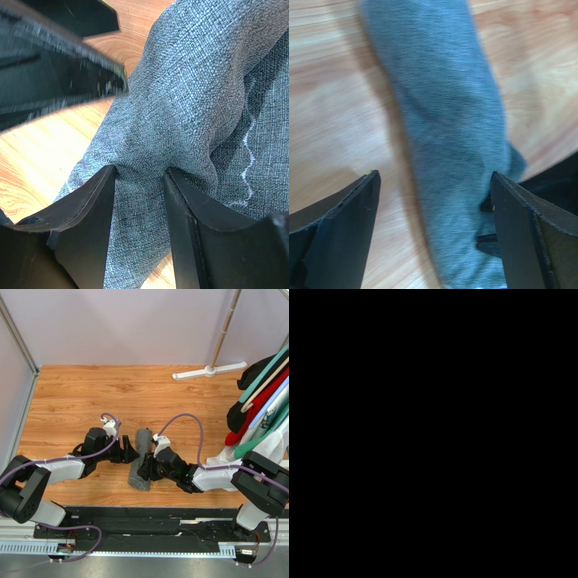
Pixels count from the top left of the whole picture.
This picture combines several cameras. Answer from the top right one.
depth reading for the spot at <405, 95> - 17.4 cm.
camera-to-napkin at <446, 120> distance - 17.8 cm.
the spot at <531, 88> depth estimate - 26.2 cm.
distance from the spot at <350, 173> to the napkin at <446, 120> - 7.2 cm.
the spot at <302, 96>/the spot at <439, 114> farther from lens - The spot at <439, 114>.
